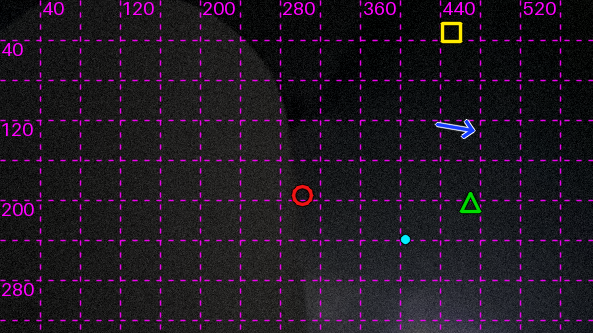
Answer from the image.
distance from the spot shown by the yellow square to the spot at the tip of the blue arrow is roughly 4.3 cm
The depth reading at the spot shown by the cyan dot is 30.3 cm.
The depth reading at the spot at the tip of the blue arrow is 29.4 cm.
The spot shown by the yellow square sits 29.3 cm from the camera.
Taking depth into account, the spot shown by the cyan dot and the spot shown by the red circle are 5.1 cm apart.
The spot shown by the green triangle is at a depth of 29.5 cm.
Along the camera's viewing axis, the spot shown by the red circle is 31.7 cm out.
